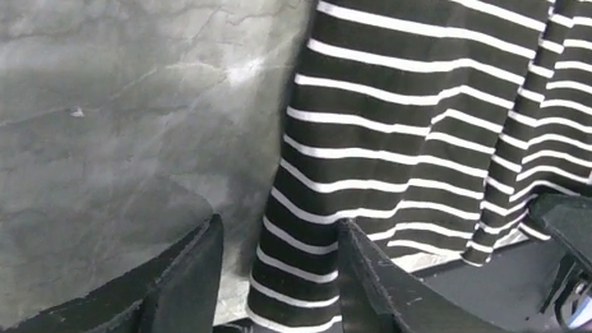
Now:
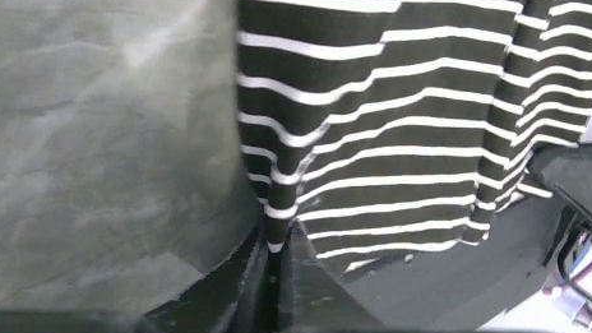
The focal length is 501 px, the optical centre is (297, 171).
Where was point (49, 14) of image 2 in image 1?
[185, 41]
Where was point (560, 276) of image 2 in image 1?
[557, 323]
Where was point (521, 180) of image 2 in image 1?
[523, 218]
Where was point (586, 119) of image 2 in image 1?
[588, 170]
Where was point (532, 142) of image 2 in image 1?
[535, 183]
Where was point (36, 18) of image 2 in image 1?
[177, 43]
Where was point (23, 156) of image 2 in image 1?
[145, 144]
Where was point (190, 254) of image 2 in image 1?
[245, 245]
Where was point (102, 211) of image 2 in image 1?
[189, 196]
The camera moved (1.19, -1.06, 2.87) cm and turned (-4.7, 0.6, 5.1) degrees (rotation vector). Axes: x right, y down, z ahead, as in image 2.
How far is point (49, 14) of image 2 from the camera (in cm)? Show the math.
In image 1: (185, 41)
Lens distortion: small
Corrected for the turn = (185, 41) rotated by (4.7, -0.6, -5.1) degrees = (163, 7)
Disparity in x = 163 - 49 = 114 px
Pixels from centre = 163 - 297 = -134 px
Depth = (focal length × move right - pixels from centre × move ahead) / disparity = (501 × 1.19 - (-134) × 2.87) / 114 = (596.19 - (-384.58)) / 114 = 980.77 / 114 = 8.6 cm
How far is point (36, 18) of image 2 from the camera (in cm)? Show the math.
In image 1: (177, 43)
Lens distortion: small
Corrected for the turn = (177, 43) rotated by (4.7, -0.6, -5.1) degrees = (155, 10)
Disparity in x = 155 - 36 = 119 px
Pixels from centre = 155 - 297 = -142 px
Depth = (focal length × move right - pixels from centre × move ahead) / disparity = (501 × 1.19 - (-142) × 2.87) / 119 = (596.19 - (-407.54)) / 119 = 1003.73 / 119 = 8.4 cm
